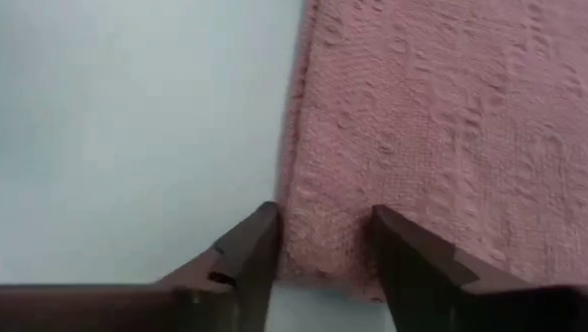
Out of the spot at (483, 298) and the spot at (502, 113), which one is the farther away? spot at (502, 113)
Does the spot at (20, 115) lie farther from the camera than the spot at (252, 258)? yes
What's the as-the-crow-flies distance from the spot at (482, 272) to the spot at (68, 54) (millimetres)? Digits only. 137
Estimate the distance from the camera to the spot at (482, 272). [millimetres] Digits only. 64
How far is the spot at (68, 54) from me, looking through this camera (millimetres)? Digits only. 109
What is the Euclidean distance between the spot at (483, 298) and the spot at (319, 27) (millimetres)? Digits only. 108
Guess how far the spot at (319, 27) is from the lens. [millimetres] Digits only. 127
